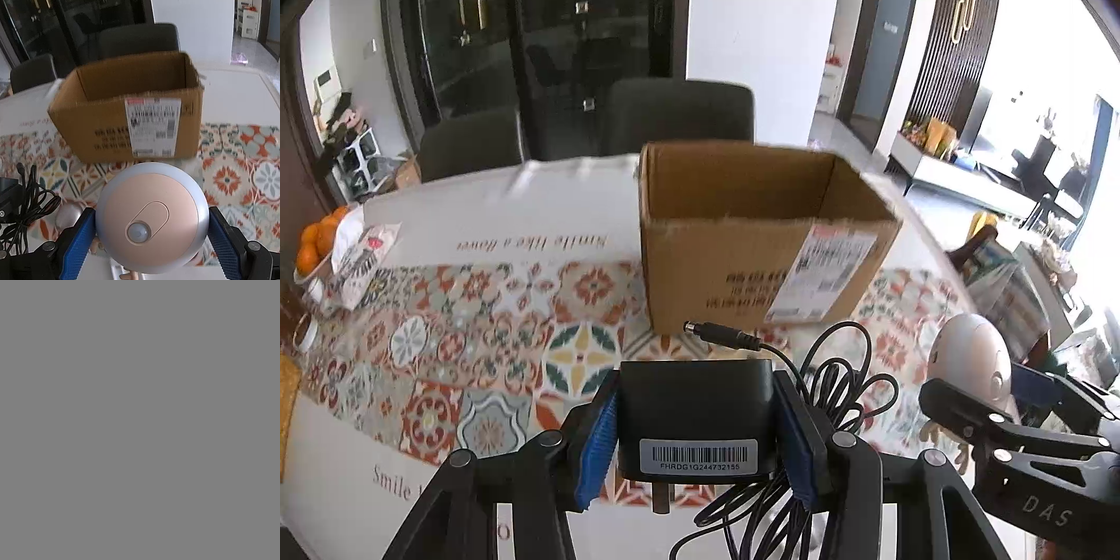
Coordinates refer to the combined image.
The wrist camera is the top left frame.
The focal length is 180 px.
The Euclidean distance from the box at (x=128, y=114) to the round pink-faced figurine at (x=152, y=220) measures 18.9 cm.
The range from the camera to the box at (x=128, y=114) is 25.8 cm.
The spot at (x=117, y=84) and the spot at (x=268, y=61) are 270.5 cm apart.
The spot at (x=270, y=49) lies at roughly 228.2 cm from the camera.
